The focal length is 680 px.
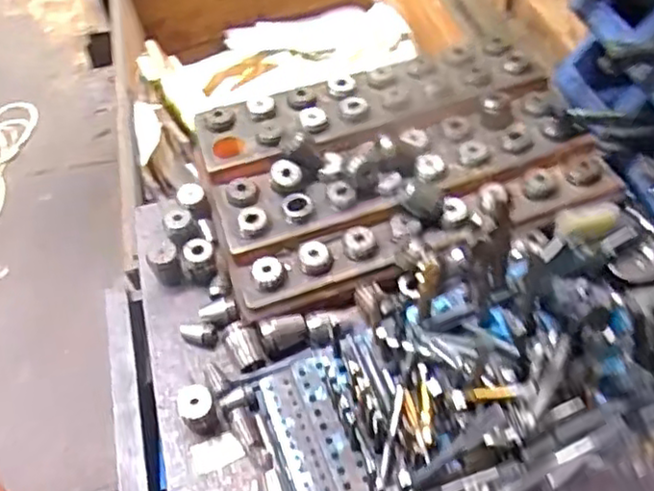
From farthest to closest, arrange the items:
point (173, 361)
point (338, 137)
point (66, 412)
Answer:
point (66, 412) → point (338, 137) → point (173, 361)

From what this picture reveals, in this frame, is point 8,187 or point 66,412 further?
point 8,187

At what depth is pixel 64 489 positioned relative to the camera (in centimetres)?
141.2

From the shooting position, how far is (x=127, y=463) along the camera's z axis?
2.041 ft

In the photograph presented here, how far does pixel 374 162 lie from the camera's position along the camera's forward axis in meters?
0.66

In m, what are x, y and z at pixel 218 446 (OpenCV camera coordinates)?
(-0.093, 0.172, 0.577)

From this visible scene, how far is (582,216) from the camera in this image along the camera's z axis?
2.085ft

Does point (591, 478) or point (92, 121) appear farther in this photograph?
point (92, 121)

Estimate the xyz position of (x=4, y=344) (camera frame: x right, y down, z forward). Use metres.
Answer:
(-0.833, 0.254, 1.734)

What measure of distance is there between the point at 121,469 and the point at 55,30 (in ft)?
7.52

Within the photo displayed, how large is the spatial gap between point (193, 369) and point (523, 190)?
351 mm

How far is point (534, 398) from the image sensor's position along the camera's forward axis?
0.47 m

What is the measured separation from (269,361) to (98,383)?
1.07m

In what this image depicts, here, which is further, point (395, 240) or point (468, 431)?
point (395, 240)

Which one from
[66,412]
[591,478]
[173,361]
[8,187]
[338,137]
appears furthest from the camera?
[8,187]

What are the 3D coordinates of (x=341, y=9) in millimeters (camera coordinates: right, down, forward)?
(34, -535, 1550)

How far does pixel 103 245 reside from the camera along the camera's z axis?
1749 millimetres

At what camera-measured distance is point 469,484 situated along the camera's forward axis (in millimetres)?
481

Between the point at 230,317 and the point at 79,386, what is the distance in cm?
107.0

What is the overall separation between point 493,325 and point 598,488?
151 mm

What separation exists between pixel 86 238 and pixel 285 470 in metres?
1.40

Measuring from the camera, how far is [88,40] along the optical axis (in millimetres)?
2266

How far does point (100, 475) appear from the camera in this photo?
141.3 centimetres
